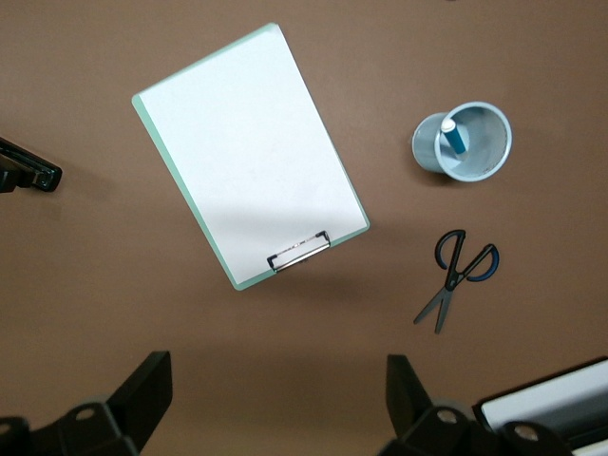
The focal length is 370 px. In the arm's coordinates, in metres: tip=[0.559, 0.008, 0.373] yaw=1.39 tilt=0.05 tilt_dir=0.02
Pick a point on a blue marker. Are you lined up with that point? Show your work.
Blue marker: at (454, 137)
Going straight down, the gripper lands at: (293, 229)
Offset right in the image ≈ 0.193 m
Offset up in the image ≈ 0.121 m
Image right, in the arm's axes = (cos(yaw), sin(yaw)) = (cos(1.39), sin(1.39)) = (0.180, 0.984)
Image up, in the arm's axes = (-sin(yaw), cos(yaw)) = (-0.984, 0.180)
Move = offset right * image right + offset up * image up = 0.193 * (0.180, 0.984) + 0.121 * (-0.984, 0.180) = (-0.084, 0.212) m
New position = tip + move = (0.559, 0.008) + (-0.084, 0.212) = (0.475, 0.220) m
Length of the move = sqrt((-0.084)^2 + 0.212^2) = 0.228 m
Lined up (within 0.02 m)? 0.228 >= 0.02, so no
